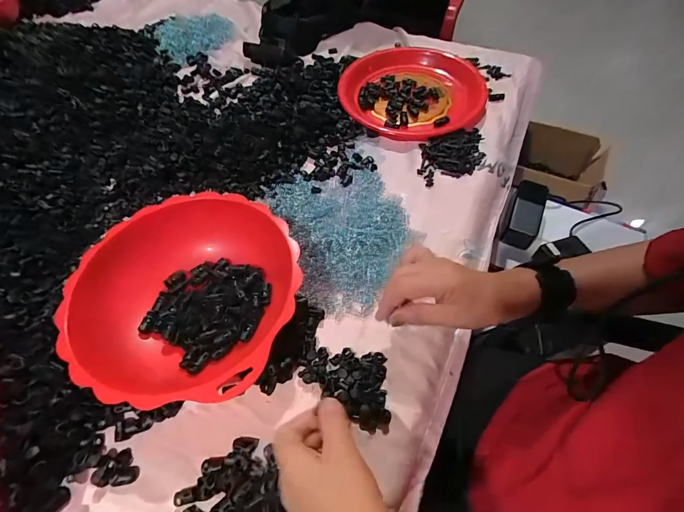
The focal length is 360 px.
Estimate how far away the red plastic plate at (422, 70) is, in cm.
67.2
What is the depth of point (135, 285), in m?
0.374
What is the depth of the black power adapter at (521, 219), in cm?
68.8
